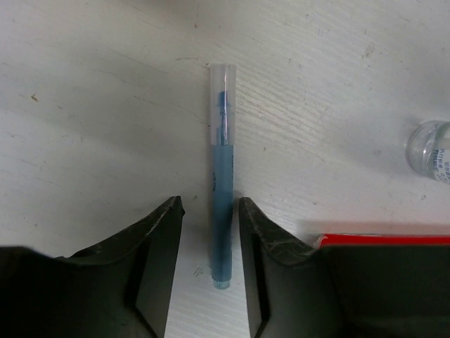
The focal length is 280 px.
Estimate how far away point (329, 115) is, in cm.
14.6
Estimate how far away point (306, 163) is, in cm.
15.1
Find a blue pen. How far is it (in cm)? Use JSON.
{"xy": [222, 74], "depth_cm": 13.8}
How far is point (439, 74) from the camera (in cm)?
14.6
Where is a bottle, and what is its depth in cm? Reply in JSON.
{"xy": [429, 144], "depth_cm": 14.0}
